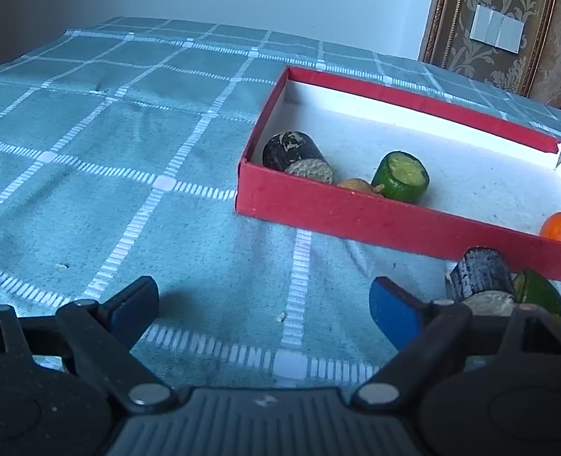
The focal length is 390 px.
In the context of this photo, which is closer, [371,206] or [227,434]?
[227,434]

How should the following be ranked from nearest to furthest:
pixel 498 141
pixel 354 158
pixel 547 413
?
pixel 547 413
pixel 354 158
pixel 498 141

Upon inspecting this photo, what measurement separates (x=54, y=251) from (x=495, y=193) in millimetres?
311

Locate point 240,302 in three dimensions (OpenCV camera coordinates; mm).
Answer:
(-18, 33, 170)

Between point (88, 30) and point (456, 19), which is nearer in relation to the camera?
point (88, 30)

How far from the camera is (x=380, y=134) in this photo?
1.056 ft

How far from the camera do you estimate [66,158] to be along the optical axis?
229 millimetres

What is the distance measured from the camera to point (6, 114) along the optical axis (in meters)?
0.262

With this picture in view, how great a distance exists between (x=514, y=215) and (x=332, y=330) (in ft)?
0.631

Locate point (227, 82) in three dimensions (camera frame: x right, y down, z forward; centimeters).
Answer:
(-5.4, -14.6, 37.3)

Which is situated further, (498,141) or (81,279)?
(498,141)

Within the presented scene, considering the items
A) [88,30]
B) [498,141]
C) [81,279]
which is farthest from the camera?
[88,30]

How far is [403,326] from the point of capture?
0.399 feet

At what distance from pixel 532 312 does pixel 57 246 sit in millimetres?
197

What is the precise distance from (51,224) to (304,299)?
13.6cm

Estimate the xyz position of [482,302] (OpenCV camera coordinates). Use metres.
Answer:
(0.090, 0.035, 0.157)

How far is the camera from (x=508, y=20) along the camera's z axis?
2.439ft

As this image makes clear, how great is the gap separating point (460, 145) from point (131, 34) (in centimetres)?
44.7

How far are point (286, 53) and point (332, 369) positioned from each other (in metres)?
0.431

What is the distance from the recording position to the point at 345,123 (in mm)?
326

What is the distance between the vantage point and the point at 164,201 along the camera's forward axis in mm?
215

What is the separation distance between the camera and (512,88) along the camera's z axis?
2.873 feet

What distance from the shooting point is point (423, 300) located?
0.189 metres
